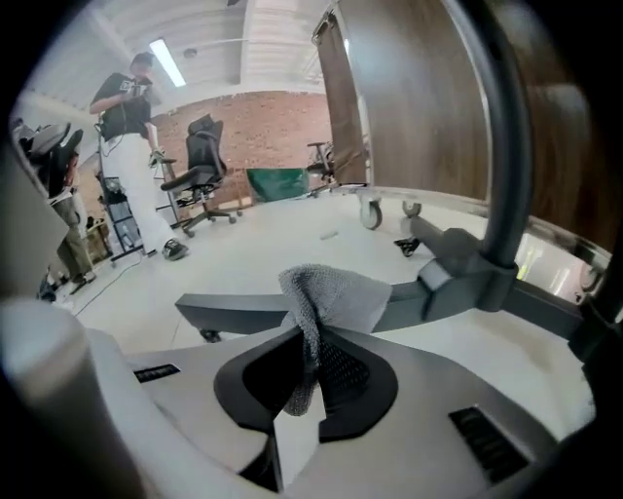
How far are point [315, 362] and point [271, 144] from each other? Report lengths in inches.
167.4
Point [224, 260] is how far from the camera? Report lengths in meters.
0.638
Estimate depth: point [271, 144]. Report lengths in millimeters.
3204
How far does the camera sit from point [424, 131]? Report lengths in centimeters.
29.5
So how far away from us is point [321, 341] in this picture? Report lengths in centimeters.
9.1
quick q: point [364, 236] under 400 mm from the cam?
No.
